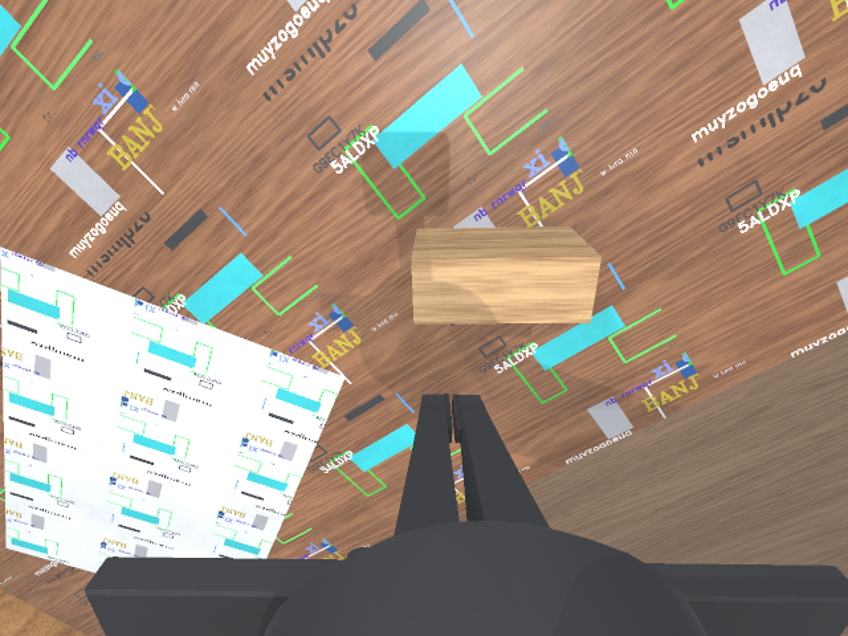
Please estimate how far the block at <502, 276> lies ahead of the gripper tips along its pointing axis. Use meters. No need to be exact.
About 0.07 meters
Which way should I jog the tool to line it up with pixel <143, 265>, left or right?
Left
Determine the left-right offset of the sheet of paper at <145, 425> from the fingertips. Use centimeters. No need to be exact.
Left 20 centimeters
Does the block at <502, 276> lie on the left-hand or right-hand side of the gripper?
Right
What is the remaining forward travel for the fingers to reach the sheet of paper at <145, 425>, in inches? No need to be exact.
About 5 inches
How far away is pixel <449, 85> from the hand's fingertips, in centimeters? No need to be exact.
About 15 centimeters
